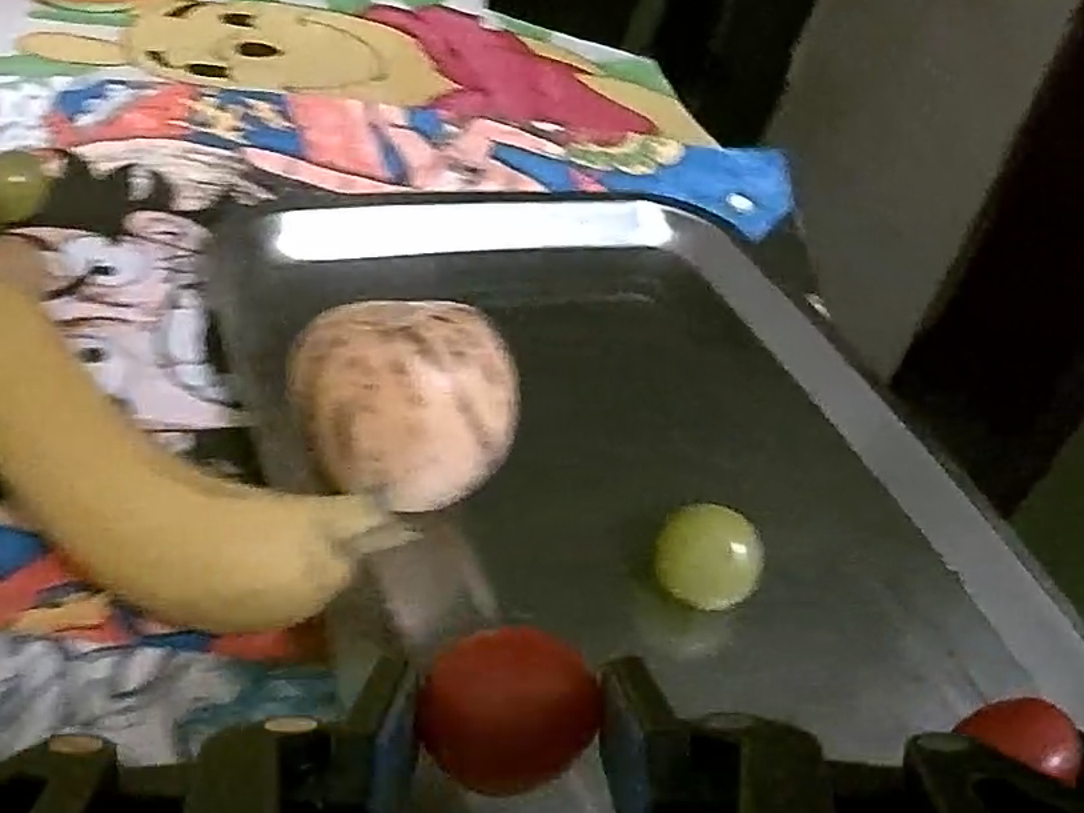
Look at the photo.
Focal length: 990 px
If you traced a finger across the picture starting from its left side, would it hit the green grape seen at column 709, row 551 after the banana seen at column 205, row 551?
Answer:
yes
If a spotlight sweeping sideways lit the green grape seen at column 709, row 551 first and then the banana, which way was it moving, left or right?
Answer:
left
